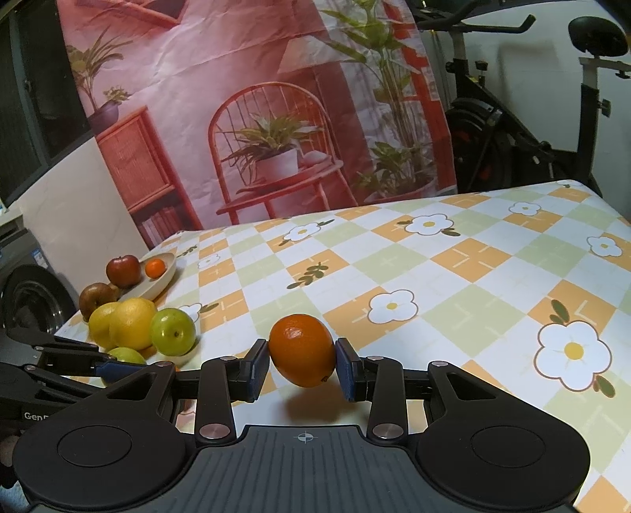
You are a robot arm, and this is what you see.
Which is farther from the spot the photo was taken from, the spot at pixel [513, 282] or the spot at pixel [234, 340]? the spot at pixel [234, 340]
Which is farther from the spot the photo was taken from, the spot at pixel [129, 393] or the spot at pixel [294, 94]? the spot at pixel [294, 94]
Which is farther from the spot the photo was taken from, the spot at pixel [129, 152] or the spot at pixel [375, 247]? the spot at pixel [129, 152]
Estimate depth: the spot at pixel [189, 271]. 0.443 m
